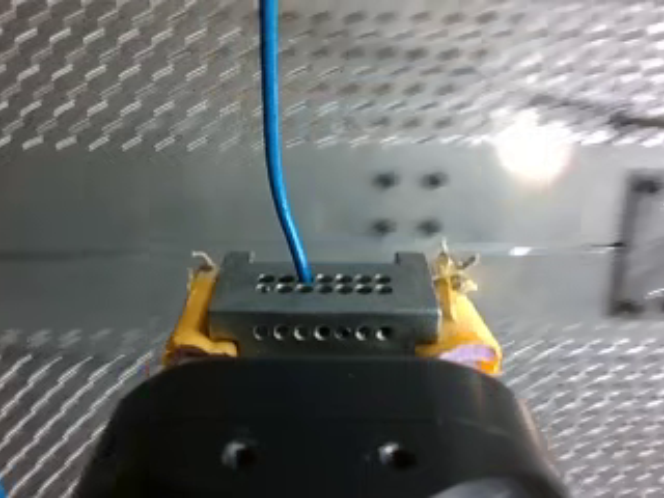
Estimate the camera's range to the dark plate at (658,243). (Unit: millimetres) Around 419 millimetres.
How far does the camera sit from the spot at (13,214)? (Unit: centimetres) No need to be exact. The camera is 39 centimetres from the spot at (13,214).
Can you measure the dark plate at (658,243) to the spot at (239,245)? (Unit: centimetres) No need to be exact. 28 centimetres or so.
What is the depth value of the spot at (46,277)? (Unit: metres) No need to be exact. 0.40 metres from the camera.
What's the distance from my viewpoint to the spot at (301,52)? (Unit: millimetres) Looks like 380 millimetres.
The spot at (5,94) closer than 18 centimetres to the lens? no
